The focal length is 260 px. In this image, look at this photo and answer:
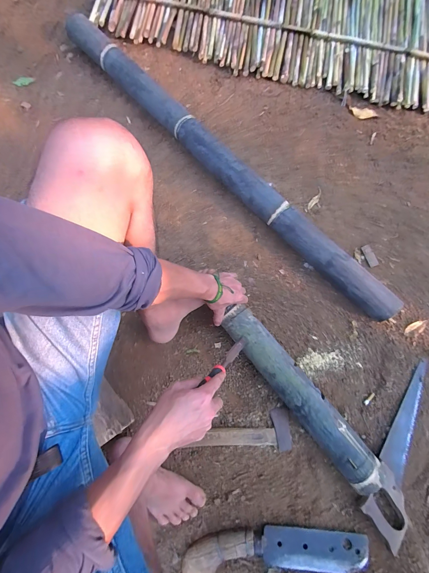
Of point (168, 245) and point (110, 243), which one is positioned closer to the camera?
point (110, 243)

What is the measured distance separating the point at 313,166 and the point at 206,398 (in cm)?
76.2

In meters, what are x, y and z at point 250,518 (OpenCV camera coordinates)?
(0.078, 0.512, 0.566)

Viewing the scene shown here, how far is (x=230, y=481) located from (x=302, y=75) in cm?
121.1

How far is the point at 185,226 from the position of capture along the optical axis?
76.8cm

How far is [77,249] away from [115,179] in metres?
0.102

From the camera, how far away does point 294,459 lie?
1.941 ft

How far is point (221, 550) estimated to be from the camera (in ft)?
1.744

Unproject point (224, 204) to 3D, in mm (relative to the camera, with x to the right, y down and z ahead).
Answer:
(31, -249, 782)

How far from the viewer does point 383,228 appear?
30.32 inches

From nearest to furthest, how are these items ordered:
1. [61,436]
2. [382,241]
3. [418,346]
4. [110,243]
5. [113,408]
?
[110,243]
[61,436]
[113,408]
[418,346]
[382,241]

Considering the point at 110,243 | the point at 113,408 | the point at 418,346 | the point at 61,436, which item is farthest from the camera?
the point at 418,346

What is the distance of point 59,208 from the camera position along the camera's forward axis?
0.318m

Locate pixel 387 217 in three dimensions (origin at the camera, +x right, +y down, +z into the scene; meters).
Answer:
(0.525, -0.210, 0.777)

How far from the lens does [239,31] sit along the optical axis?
87.8cm

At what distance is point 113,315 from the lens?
0.436 meters

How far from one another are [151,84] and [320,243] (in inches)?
26.84

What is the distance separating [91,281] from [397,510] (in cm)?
74.9

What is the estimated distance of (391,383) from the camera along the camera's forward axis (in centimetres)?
65.4

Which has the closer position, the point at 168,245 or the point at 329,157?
the point at 168,245

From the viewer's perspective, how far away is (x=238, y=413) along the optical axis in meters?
0.626

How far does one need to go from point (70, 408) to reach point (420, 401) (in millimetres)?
787

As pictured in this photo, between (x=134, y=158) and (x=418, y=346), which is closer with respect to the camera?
(x=134, y=158)
